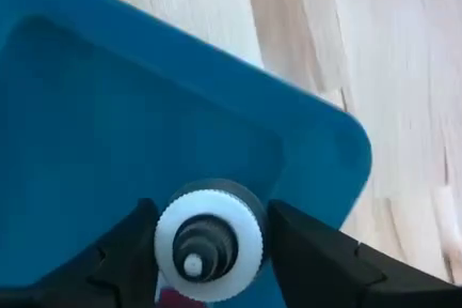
Measure how far the white-capped bottle at (209, 241) is from the gripper's fingertips. I need it in centimetres. -> 2.7
